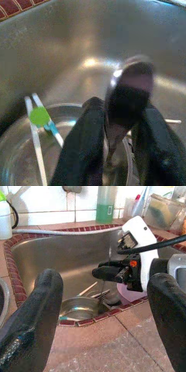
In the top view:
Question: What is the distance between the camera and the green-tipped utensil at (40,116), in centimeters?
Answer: The depth is 21.4 centimeters.

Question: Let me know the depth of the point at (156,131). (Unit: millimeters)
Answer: 63 millimeters.

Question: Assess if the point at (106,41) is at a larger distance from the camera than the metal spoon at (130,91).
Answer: Yep.

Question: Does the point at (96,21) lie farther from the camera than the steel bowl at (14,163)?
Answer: Yep.

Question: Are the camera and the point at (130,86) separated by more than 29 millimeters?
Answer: Yep.

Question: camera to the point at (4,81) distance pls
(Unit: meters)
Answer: About 0.183 meters from the camera.

